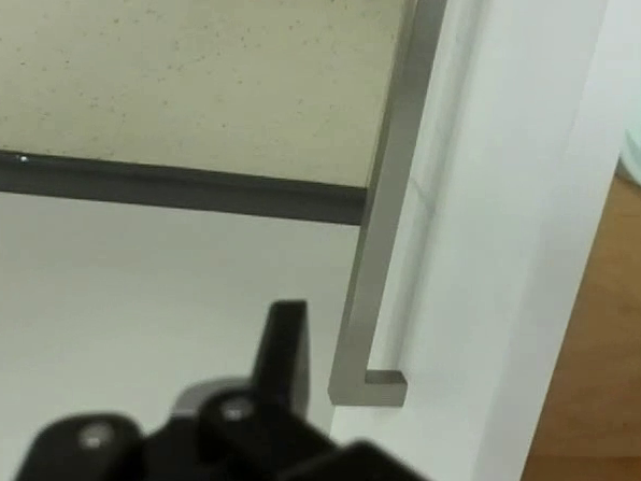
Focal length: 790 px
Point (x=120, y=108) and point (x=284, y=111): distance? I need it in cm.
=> About 21.1 centimeters, straight-line.
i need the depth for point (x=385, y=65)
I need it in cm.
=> It's roughly 107.8 centimeters from the lens.
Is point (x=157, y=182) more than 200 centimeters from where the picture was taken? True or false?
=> False.
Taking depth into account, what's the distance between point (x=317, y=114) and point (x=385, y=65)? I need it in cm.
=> About 11.5 centimeters apart.
